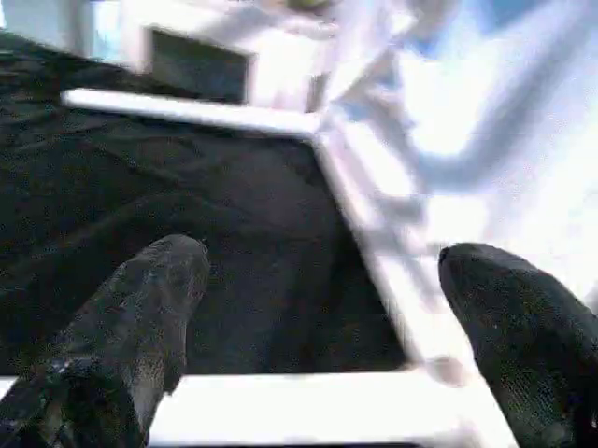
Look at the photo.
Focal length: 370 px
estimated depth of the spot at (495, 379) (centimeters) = 7.9
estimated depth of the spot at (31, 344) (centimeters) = 20.3
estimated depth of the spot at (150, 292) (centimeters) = 7.2
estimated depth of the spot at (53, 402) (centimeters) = 5.1
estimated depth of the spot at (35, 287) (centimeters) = 23.7
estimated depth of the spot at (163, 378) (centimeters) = 7.4
